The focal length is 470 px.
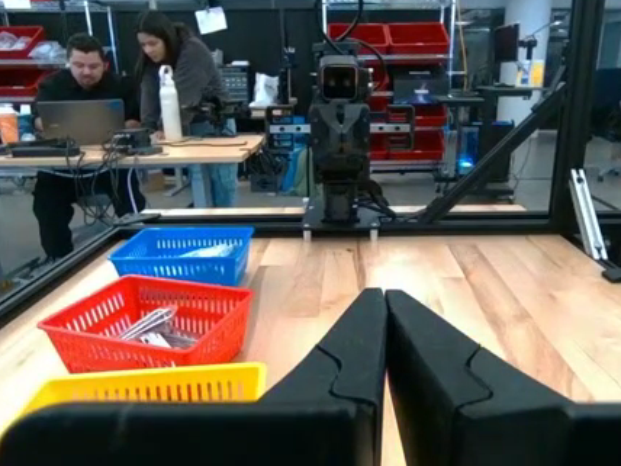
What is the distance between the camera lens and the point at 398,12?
3.716 meters

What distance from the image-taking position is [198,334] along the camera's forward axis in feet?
1.576

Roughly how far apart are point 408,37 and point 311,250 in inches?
135.04

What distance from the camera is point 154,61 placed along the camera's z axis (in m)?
2.655

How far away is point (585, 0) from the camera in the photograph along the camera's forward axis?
2.146ft

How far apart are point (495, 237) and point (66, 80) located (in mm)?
2542

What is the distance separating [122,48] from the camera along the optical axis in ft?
13.424

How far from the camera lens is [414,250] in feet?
2.294

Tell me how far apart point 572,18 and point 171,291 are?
0.679m

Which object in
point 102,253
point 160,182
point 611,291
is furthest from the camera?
point 160,182

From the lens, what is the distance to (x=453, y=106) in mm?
3782

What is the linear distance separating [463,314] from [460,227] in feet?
0.931

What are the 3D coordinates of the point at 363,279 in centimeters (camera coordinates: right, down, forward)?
(6.9, 6.0, 60.8)

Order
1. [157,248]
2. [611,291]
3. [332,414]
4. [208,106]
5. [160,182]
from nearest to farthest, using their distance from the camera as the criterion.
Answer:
[332,414] → [611,291] → [157,248] → [208,106] → [160,182]

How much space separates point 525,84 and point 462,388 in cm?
406.8

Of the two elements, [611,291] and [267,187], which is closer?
[611,291]

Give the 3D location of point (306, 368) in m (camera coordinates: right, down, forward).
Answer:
(0.000, 0.020, 0.069)

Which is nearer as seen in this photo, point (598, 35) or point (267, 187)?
point (598, 35)

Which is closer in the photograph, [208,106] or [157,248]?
[157,248]

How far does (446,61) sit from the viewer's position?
12.174ft

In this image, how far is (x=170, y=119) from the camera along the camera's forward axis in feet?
8.422

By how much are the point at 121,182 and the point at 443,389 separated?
2778 mm

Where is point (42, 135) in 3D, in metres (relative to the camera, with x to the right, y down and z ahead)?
(-1.370, -0.499, 2.494)
